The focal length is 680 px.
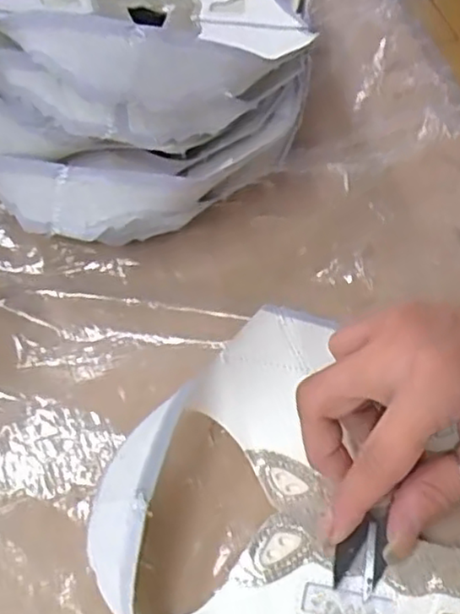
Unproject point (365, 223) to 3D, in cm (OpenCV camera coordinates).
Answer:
(7.4, -4.6, 36.6)

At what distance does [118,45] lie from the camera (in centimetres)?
29.4

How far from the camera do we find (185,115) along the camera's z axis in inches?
12.50

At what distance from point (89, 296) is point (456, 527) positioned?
205 mm

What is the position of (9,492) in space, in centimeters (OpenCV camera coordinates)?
(-9.3, 8.0, 30.1)

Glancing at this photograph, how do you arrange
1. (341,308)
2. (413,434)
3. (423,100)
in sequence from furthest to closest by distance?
(423,100) → (341,308) → (413,434)

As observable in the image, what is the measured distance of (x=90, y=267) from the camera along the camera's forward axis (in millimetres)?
378

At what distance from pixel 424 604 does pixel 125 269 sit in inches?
8.59

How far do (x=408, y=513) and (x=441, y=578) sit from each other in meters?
0.03

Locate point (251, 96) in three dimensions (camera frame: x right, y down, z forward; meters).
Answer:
(0.012, -0.103, 0.340)

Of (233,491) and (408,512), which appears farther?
(233,491)

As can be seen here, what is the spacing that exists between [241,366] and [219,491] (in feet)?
0.18

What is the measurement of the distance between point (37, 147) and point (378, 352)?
205 millimetres

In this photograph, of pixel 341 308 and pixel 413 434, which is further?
pixel 341 308

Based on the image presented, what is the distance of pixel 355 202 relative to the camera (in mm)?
372

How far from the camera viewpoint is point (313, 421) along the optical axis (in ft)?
0.86

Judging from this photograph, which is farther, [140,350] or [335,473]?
[140,350]

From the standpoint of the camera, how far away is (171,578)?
0.898 ft

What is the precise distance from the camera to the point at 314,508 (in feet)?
0.91

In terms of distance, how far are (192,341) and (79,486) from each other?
0.08 meters

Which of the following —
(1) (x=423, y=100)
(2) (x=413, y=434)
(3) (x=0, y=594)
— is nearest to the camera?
(2) (x=413, y=434)

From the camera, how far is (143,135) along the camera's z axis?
320 millimetres

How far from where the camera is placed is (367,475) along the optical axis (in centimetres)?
25.1
